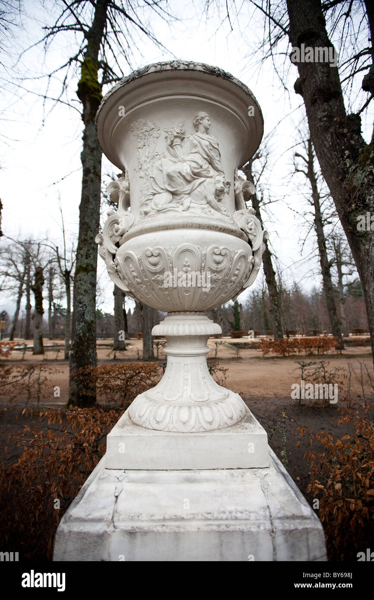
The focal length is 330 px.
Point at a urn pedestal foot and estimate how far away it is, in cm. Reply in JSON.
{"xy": [187, 382], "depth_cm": 104.8}
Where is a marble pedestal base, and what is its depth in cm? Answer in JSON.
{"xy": [190, 518], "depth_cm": 78.8}
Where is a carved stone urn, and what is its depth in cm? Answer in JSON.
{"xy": [183, 222], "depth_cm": 96.9}
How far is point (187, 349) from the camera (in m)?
1.063
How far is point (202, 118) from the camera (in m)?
1.051
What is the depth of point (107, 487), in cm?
85.9
